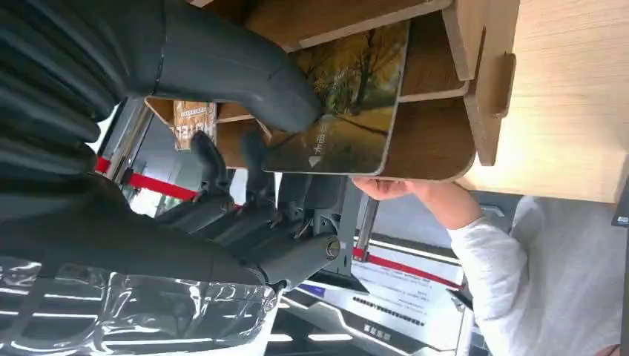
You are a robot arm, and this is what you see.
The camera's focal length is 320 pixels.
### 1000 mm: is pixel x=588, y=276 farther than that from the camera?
Nope.

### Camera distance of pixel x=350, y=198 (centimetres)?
167.7 cm.

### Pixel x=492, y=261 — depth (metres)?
0.591 m.

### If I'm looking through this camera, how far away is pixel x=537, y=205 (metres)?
0.690 m.

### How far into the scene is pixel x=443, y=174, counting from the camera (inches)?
5.9 in.

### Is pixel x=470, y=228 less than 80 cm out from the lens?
Yep.

